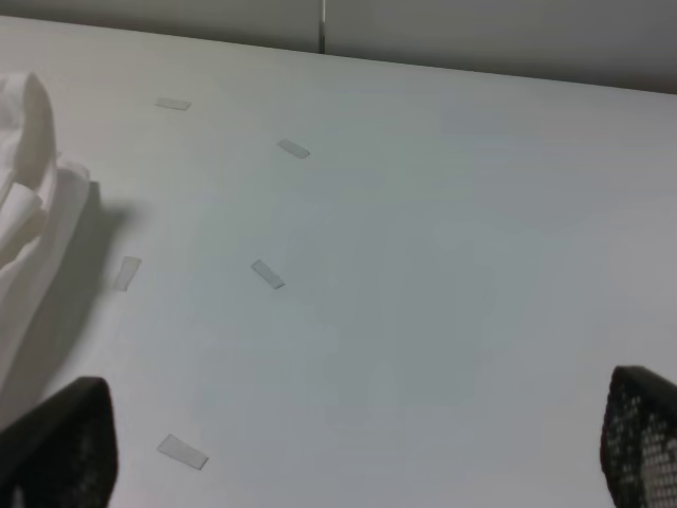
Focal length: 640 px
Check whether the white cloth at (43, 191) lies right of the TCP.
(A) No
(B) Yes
(A)
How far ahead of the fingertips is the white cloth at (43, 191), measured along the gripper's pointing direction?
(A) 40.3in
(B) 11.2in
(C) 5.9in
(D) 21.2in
(B)
